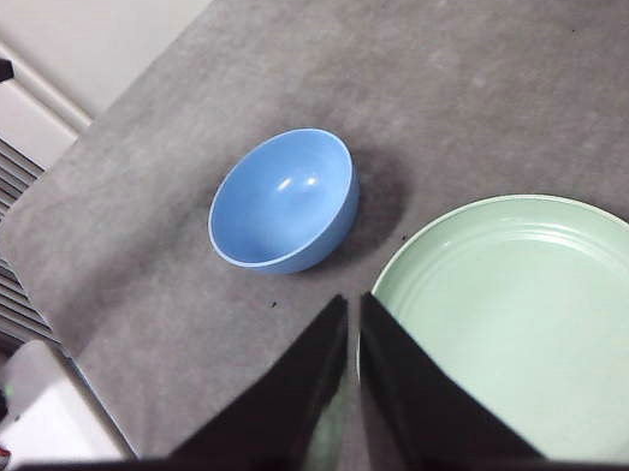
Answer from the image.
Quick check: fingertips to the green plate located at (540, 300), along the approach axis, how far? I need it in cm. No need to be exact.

20 cm ahead.

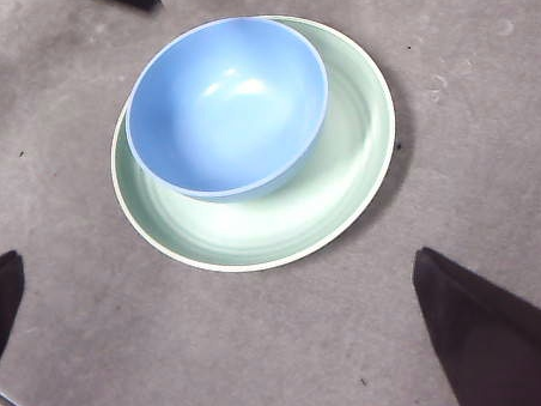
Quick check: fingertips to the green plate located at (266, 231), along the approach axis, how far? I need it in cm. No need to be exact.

21 cm ahead.

